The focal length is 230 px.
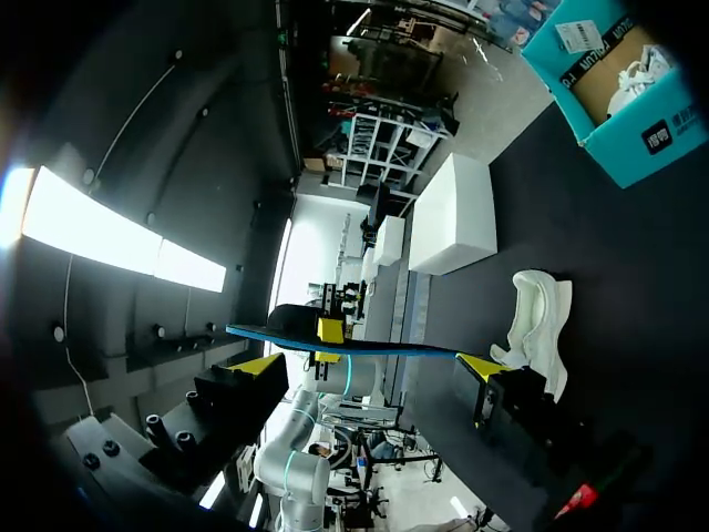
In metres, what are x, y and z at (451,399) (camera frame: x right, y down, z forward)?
(0.263, 0.417, 0.653)

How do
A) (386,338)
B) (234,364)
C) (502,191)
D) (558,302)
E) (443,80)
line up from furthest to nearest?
(234,364), (443,80), (386,338), (502,191), (558,302)

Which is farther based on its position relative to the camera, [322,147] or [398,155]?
[398,155]

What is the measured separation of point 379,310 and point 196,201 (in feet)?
9.482

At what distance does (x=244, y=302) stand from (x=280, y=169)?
299.8cm

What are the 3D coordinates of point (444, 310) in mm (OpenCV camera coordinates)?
(278, 144, 845)

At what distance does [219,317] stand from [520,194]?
474.1 cm

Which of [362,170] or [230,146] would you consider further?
[362,170]

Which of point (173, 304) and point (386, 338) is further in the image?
point (173, 304)

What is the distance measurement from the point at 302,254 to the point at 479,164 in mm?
4660

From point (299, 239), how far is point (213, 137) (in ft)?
9.730

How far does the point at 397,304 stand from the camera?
5.056ft

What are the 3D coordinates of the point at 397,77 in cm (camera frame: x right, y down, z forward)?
(58.4, -443.5, 387.4)

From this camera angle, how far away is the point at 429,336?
3.090ft

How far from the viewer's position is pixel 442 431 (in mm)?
635

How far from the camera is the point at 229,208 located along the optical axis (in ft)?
11.545

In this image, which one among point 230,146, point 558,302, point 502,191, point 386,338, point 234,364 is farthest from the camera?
point 234,364

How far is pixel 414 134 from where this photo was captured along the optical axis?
10.073ft

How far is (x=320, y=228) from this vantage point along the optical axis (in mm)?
5018

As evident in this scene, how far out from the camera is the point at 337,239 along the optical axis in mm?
4990

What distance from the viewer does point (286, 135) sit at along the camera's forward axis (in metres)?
3.723

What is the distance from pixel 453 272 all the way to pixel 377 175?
15.246 ft

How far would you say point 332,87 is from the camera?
2472 mm
